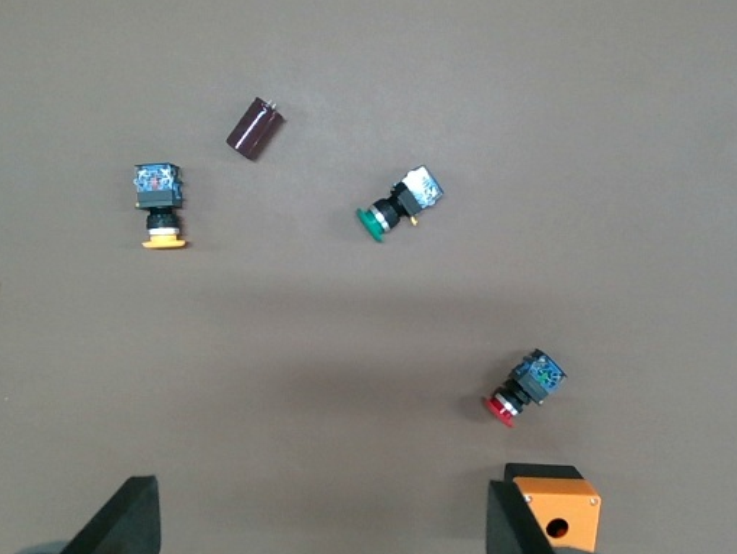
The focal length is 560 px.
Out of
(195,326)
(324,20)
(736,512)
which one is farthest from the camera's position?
(736,512)

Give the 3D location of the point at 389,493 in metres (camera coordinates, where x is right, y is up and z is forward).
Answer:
(0.022, -0.231, 0.591)

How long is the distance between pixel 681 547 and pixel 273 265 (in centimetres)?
53.8

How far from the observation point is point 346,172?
21.39 inches

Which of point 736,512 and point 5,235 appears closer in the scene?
point 5,235

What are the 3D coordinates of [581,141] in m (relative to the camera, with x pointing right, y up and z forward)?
(0.206, 0.131, 0.542)

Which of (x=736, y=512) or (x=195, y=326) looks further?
(x=736, y=512)

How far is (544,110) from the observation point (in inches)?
21.16

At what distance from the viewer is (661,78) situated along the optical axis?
0.54 m

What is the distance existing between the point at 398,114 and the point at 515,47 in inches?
4.97

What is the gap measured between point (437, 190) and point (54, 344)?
414mm

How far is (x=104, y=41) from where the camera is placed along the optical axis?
522mm

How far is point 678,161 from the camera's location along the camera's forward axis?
546 mm

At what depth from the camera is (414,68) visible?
1.739 feet

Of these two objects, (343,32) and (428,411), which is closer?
(343,32)

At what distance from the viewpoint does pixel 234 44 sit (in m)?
0.52

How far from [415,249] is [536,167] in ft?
0.47

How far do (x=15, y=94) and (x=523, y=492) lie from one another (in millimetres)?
620

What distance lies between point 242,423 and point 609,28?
528 millimetres

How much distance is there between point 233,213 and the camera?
547mm

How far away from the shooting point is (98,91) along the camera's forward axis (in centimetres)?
52.9

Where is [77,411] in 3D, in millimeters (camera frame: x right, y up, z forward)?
(-303, -140, 573)

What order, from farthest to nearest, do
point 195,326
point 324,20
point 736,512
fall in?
point 736,512 > point 195,326 > point 324,20
